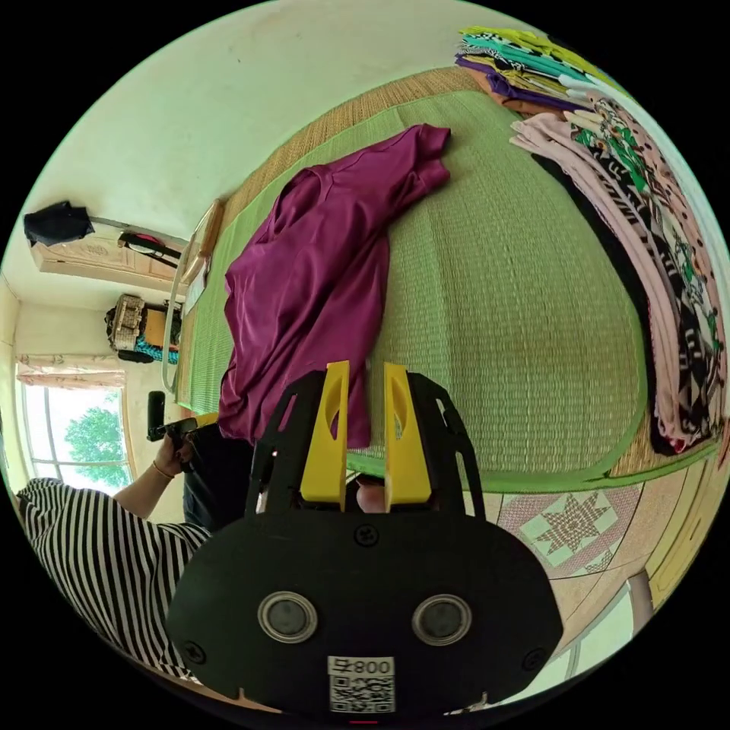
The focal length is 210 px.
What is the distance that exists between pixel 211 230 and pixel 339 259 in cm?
79.5

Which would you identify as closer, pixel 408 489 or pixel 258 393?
pixel 408 489

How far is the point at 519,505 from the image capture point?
47.0 centimetres

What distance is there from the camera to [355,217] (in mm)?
204

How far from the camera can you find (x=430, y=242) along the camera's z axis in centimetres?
19.2

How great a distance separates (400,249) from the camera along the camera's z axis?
0.701 ft

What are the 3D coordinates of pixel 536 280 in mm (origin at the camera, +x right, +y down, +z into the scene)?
(150, -79, 140)

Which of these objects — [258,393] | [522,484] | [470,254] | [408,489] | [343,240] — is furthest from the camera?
[258,393]

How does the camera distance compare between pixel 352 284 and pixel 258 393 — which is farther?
pixel 258 393

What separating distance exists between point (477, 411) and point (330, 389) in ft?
0.434

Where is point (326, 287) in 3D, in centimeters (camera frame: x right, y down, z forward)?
(-4.3, -9.4, 23.1)

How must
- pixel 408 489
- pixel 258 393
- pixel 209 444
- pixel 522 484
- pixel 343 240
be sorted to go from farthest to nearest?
1. pixel 209 444
2. pixel 258 393
3. pixel 343 240
4. pixel 522 484
5. pixel 408 489

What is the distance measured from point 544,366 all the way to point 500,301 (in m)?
0.067

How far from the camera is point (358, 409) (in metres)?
0.214

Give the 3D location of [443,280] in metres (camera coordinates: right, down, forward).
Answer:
(0.076, -0.086, 0.184)

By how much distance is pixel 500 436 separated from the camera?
0.495 feet

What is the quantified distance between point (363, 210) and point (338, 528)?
27.4 centimetres

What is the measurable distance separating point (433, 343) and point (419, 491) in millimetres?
150

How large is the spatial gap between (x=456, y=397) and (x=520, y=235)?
0.550 feet

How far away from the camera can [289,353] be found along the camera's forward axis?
26.3 centimetres

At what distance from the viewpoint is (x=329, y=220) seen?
0.221 m

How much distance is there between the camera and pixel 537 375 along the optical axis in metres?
0.139
